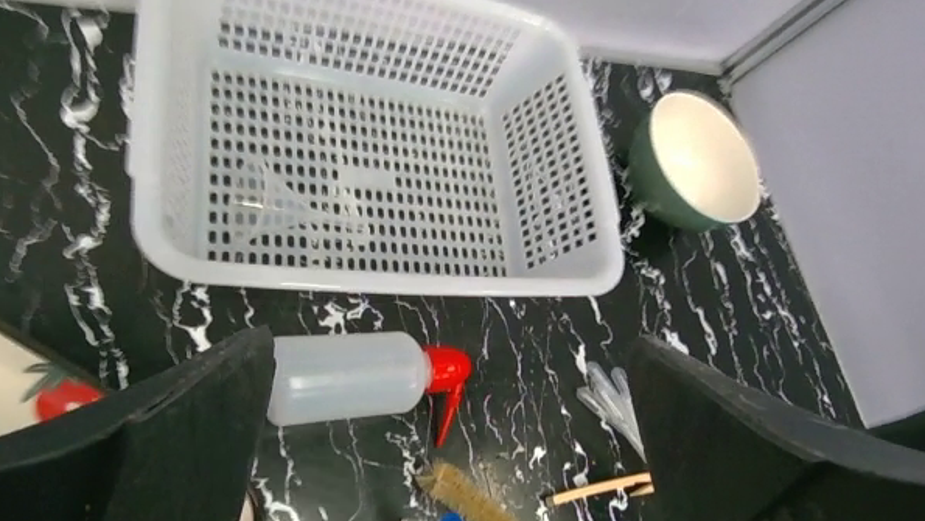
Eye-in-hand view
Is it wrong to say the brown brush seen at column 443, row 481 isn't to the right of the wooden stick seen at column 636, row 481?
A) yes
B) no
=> B
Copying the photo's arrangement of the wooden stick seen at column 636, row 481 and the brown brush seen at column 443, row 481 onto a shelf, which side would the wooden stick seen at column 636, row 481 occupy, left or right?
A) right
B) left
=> A
